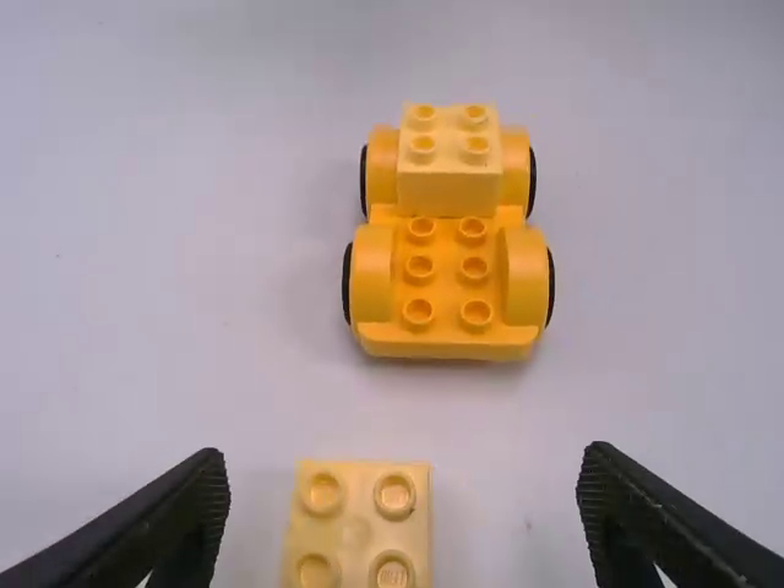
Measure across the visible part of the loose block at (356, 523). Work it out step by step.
True size ≈ 3.1 cm
Opposite edges: (288, 523), (433, 523)
Size in pixels = 433 - 288 = 145 px
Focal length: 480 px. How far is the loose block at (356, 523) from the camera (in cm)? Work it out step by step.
Distance = focal length · true size / size in pixels = 480 · 3.1 / 145 = 10.3 cm
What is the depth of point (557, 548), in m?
0.119
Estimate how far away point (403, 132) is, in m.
0.154
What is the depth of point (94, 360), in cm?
15.3
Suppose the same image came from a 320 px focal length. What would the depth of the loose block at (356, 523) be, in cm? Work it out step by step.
Distance = focal length · true size / size in pixels = 320 · 3.1 / 145 = 6.8 cm
